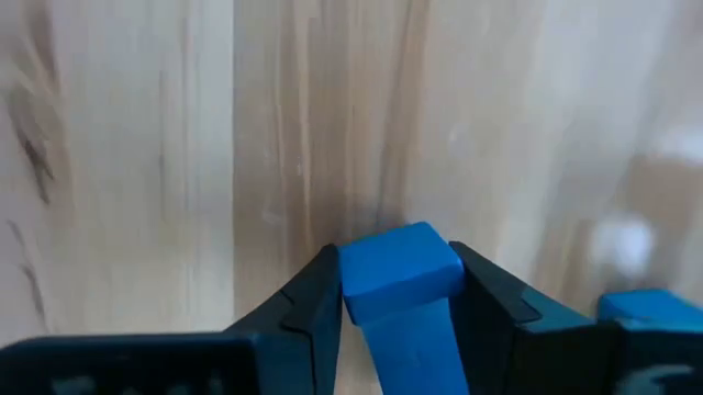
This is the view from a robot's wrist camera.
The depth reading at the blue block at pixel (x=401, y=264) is 90 mm.
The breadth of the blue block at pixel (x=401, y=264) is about 29 mm.
